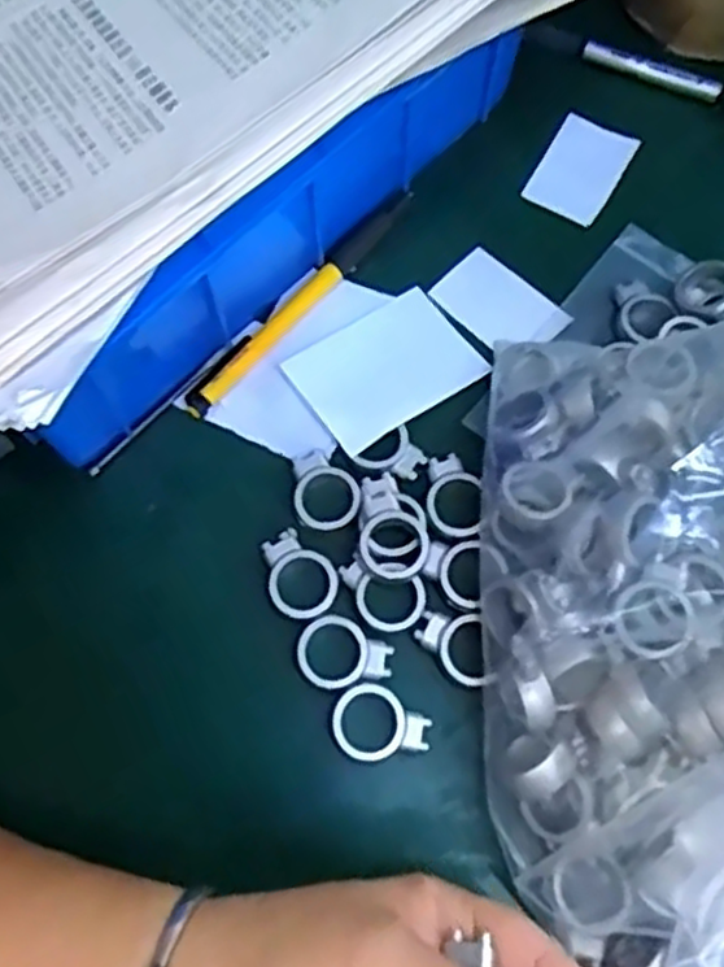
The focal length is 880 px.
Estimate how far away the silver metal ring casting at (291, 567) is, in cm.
32.7
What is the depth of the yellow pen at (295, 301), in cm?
37.9
